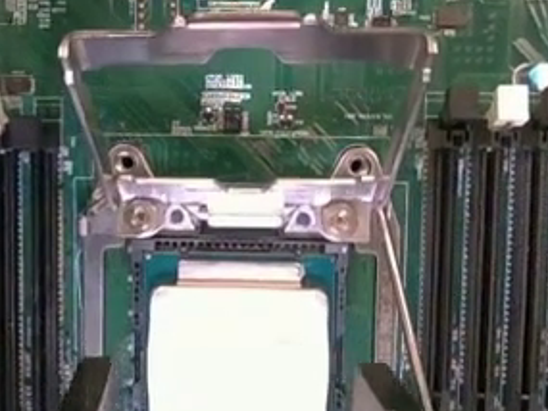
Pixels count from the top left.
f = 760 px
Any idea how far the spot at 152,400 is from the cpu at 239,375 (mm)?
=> The distance is about 22 mm.
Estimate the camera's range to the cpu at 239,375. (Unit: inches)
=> Close to 7.1 in.
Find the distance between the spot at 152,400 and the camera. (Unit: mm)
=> The camera is 182 mm from the spot at 152,400.
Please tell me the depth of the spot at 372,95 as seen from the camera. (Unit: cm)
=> 18.4 cm from the camera.
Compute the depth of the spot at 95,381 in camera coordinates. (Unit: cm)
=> It's roughly 13.3 cm from the lens.
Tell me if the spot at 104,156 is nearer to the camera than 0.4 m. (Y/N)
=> Y
